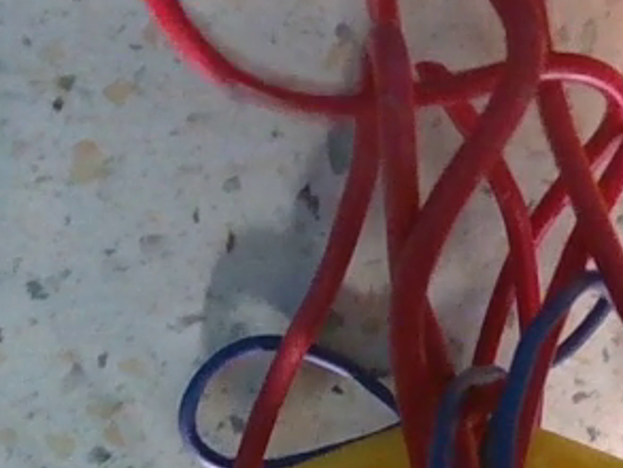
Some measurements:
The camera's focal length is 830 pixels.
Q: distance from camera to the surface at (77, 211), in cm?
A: 9.1 centimeters or so.
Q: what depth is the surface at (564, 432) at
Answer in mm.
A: Depth: 105 millimeters.
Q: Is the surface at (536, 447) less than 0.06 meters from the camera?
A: no
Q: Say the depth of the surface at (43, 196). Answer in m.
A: Estimated at 0.091 meters.
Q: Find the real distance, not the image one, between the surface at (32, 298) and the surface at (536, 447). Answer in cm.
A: 5.4 centimeters
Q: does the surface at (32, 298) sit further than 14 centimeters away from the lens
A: no
